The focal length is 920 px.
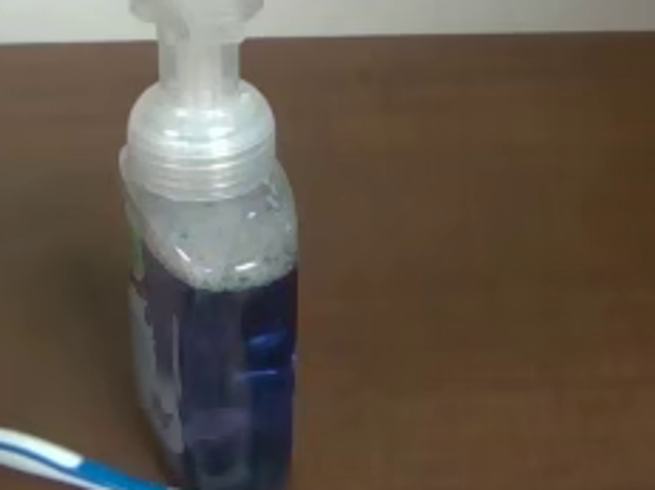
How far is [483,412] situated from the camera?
34.6 cm

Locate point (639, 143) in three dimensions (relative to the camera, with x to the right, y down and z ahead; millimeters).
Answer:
(170, -58, 522)

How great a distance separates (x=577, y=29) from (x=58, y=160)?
0.380 meters

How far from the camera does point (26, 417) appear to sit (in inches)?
12.91

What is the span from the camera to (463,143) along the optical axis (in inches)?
20.16

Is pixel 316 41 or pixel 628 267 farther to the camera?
pixel 316 41

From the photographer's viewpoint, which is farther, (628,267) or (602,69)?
(602,69)

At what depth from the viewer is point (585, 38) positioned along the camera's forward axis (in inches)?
25.36

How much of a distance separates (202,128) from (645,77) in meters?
0.434

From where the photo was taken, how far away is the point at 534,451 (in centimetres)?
33.3

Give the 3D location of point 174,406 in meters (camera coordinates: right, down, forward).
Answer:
(-0.047, 0.048, 0.282)

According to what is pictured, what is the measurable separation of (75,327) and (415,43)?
0.344 meters

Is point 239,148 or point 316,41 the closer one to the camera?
point 239,148

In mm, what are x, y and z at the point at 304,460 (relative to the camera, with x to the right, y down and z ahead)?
(-9, 72, 321)

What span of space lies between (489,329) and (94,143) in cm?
23.7

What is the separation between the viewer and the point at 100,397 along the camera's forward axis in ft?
1.109

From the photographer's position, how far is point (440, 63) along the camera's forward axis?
1.959 feet

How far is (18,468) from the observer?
307 millimetres

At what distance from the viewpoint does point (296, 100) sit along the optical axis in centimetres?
54.5

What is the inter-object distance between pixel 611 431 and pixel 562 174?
0.179 metres

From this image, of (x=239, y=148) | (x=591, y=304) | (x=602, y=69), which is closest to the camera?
(x=239, y=148)

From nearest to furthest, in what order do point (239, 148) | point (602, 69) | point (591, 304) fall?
point (239, 148), point (591, 304), point (602, 69)

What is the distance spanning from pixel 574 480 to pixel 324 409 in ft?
0.283
